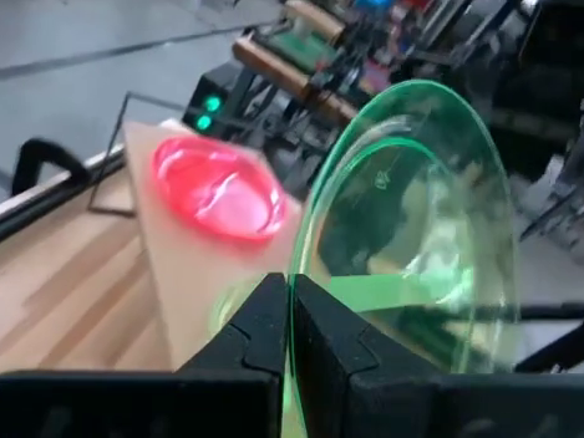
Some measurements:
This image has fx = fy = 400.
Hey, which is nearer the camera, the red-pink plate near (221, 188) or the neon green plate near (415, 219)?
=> the neon green plate
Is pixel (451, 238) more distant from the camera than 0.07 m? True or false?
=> true
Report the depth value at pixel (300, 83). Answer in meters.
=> 1.57 m
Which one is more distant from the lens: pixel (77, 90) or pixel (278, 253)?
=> pixel (77, 90)
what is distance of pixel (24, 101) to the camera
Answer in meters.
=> 1.93 m
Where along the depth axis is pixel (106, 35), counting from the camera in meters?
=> 3.00 m
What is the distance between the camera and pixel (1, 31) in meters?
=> 2.28 m
